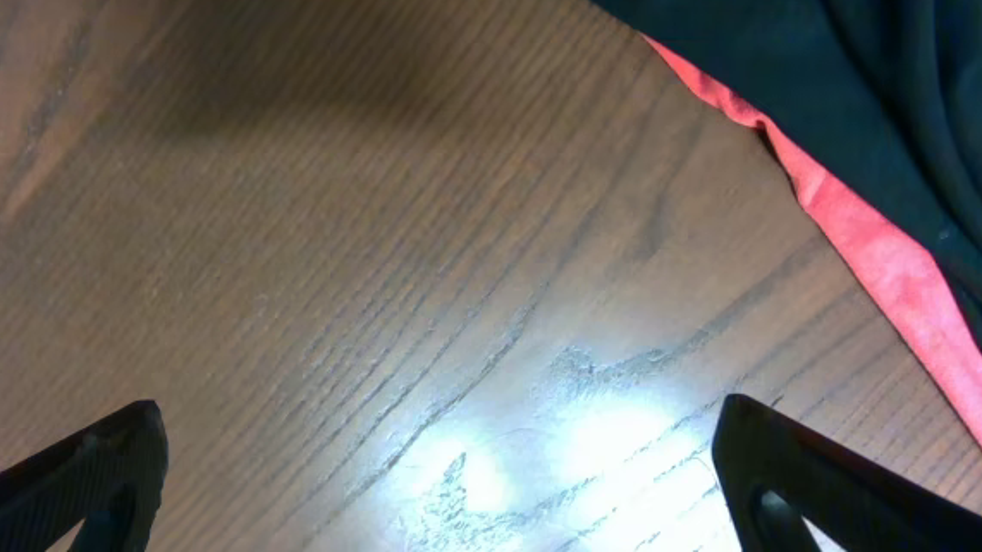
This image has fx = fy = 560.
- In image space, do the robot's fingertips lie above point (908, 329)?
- No.
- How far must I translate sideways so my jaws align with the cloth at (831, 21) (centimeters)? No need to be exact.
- 13 centimeters right to line up with the cloth at (831, 21).
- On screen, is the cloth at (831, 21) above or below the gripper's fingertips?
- In the image, the cloth at (831, 21) is above the gripper's fingertips.
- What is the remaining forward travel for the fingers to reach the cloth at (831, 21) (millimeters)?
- The cloth at (831, 21): 123 millimeters.
